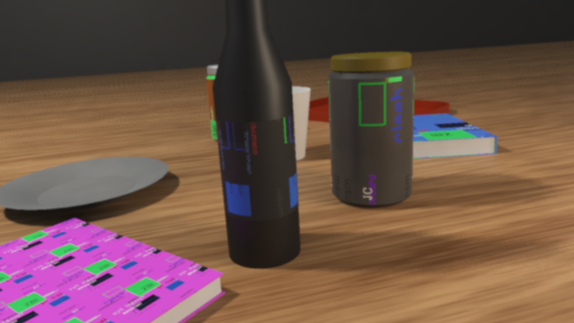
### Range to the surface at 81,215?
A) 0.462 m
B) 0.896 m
A

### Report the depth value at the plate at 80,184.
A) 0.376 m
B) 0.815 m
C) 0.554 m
C

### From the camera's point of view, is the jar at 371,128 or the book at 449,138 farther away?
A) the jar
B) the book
B

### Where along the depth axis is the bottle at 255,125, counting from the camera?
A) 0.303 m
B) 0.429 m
A

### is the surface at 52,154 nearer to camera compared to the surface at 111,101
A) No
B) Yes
B

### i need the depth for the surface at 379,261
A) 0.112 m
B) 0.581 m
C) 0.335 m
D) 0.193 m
C

